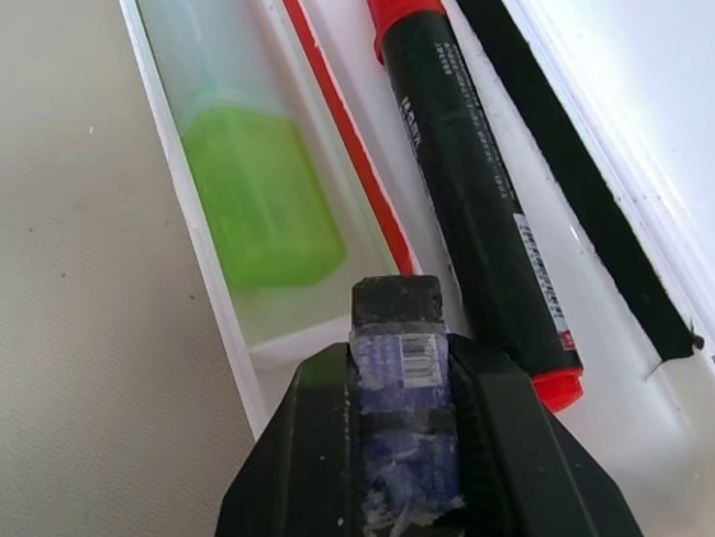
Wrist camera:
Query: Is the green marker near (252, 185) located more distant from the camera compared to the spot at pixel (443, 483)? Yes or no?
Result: Yes
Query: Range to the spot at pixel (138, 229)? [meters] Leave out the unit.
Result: 0.124
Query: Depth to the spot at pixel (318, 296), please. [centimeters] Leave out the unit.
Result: 11.9
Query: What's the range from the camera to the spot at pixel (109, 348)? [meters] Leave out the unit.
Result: 0.116
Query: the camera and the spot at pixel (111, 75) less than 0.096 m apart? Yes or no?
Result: No
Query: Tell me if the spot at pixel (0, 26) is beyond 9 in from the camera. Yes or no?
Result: No
